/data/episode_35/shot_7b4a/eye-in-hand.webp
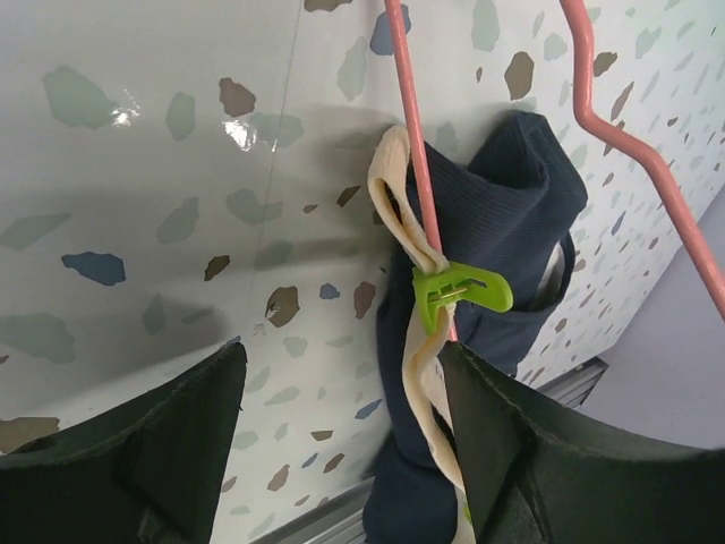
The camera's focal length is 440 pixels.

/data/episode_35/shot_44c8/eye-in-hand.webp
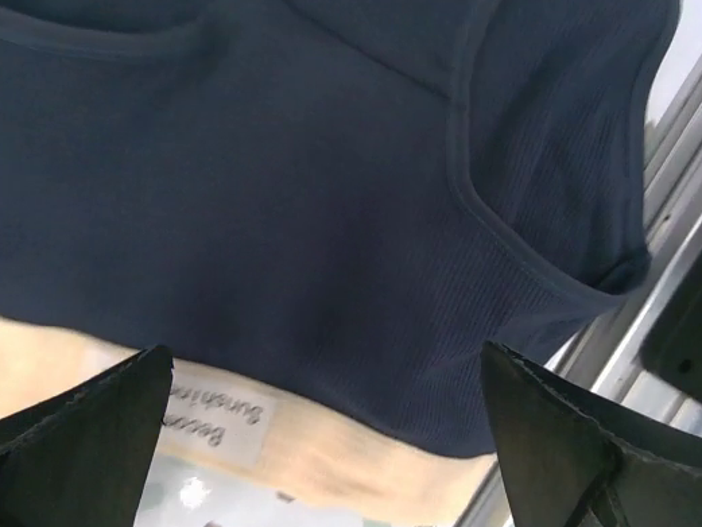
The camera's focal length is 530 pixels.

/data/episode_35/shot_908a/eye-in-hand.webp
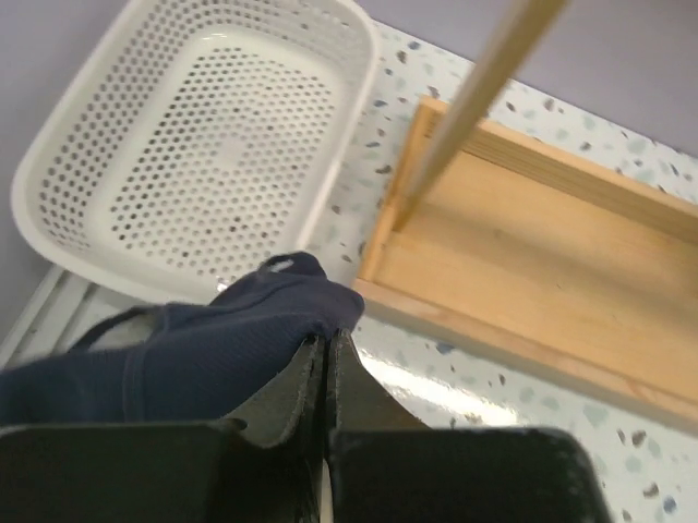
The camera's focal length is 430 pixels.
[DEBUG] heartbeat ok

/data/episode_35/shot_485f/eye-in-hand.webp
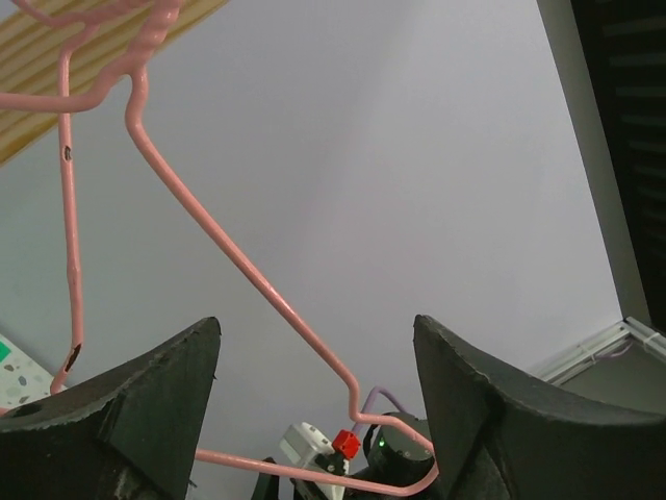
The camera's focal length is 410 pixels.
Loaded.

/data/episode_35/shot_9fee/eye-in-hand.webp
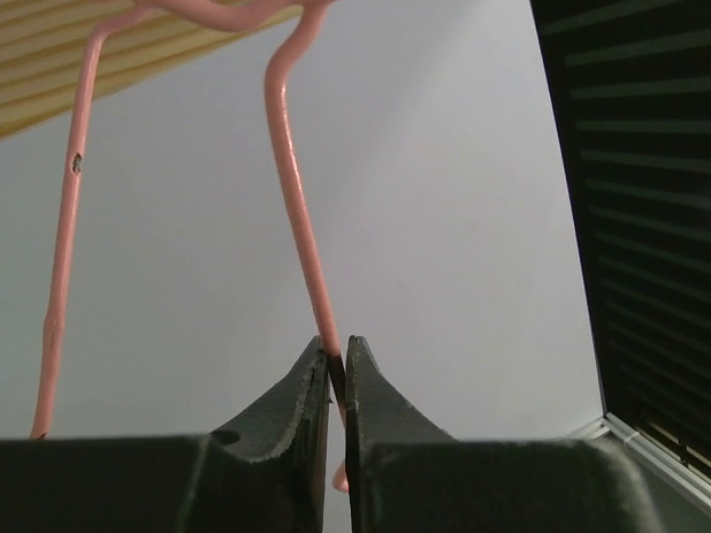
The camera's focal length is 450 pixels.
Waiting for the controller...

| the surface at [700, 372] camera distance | 196.9 centimetres |
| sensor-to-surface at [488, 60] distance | 57.9 centimetres |
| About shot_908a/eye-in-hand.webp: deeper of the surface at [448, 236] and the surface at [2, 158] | the surface at [448, 236] |
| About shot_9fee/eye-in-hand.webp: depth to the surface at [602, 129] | 174.6 centimetres |
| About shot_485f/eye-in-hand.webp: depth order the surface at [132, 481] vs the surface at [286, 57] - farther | the surface at [286, 57] |
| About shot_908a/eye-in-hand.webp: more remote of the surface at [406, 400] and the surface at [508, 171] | the surface at [508, 171] |
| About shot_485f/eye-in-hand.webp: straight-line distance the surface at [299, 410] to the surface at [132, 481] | 73.9 centimetres |
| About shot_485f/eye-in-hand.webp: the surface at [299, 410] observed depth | 77.6 centimetres |
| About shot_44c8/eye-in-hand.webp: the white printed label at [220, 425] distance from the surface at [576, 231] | 14.9 centimetres |
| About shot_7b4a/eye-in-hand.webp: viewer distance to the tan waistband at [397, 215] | 13.5 centimetres |
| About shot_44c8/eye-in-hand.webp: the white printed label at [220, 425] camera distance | 18.9 centimetres |
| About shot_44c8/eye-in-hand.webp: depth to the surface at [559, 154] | 18.4 centimetres |
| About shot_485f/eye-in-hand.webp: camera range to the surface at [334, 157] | 59.9 centimetres |
